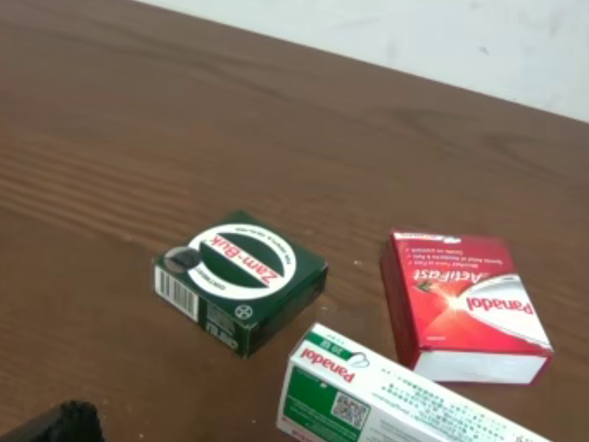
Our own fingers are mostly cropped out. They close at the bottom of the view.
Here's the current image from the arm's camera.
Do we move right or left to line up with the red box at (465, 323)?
right
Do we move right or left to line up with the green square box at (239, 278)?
left
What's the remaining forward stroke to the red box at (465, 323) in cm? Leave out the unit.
16.1
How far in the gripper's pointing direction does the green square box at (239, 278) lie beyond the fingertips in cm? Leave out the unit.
16.9
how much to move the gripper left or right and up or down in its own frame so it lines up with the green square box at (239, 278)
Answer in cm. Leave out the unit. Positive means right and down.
[-5.8, 7.3]
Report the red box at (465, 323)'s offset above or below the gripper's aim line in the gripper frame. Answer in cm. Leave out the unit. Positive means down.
9.4
